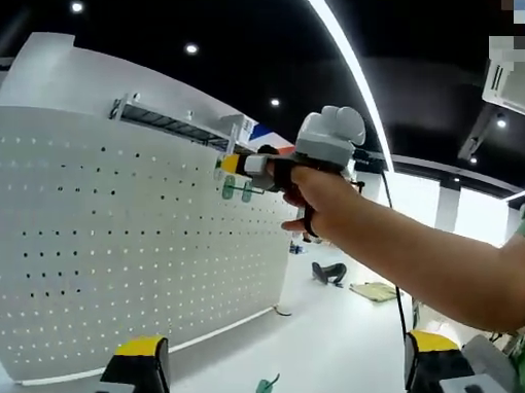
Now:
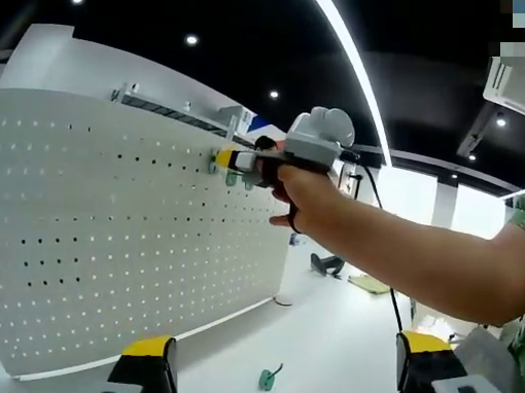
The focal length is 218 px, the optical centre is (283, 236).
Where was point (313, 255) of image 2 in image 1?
[314, 264]
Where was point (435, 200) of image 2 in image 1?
[438, 204]
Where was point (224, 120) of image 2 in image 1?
[226, 129]
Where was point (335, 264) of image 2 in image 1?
[336, 273]
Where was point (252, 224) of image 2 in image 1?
[250, 236]
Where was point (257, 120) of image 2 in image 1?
[259, 129]
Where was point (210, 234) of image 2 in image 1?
[208, 246]
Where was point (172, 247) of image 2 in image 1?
[170, 260]
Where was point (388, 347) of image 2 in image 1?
[391, 353]
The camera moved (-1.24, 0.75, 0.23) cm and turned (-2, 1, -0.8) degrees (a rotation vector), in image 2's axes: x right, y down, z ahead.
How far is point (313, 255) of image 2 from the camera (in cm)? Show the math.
Match in image 1: (314, 264)
Lens distortion: small
Without the rotation = (314, 264) rotated by (2, -1, 0.8) degrees = (310, 257)
Disparity in x = 310 - 313 = -3 px, too small to triangulate
Depth ≈ 96.5 cm
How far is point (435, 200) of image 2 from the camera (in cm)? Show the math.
Match in image 1: (438, 204)
Lens distortion: too large to triangulate
Depth ≈ 468.5 cm
